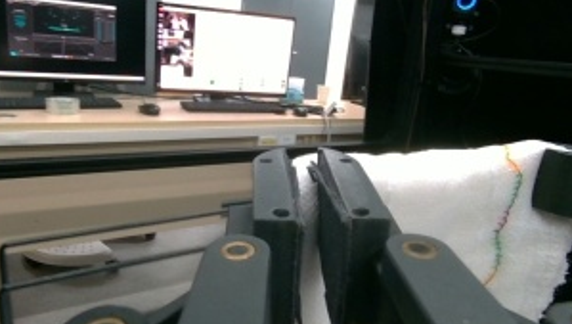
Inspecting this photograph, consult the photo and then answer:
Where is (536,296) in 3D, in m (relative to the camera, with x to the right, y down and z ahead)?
(0.100, 0.054, 0.172)

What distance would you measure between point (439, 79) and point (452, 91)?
6.3 centimetres

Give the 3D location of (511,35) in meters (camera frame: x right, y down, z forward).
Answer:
(0.733, -0.412, 1.395)

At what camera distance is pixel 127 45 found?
1.620 metres

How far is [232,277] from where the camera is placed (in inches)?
2.51

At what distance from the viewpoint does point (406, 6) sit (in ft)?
4.665

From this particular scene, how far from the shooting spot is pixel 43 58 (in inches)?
57.68

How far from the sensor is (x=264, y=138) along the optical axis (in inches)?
63.80

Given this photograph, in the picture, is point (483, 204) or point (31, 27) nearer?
point (483, 204)

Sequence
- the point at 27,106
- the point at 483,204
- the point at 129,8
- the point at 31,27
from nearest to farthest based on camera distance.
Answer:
the point at 483,204 < the point at 27,106 < the point at 31,27 < the point at 129,8

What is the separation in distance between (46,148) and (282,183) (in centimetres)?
130.1

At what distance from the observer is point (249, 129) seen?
156.7 cm

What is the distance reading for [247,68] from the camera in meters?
1.851

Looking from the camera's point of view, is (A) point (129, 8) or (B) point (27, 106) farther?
(A) point (129, 8)

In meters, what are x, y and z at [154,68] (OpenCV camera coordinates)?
(-0.549, -0.389, 1.689)

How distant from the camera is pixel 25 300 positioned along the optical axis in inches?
59.56

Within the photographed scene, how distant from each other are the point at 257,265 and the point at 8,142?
1.302m

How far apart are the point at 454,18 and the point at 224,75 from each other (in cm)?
92.6

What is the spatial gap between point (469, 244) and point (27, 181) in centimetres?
136.0

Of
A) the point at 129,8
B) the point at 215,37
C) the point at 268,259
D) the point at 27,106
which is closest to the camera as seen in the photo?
the point at 268,259

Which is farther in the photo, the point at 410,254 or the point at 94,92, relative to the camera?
the point at 94,92

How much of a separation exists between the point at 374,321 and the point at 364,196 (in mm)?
24

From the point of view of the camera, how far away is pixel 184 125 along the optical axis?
1414 mm
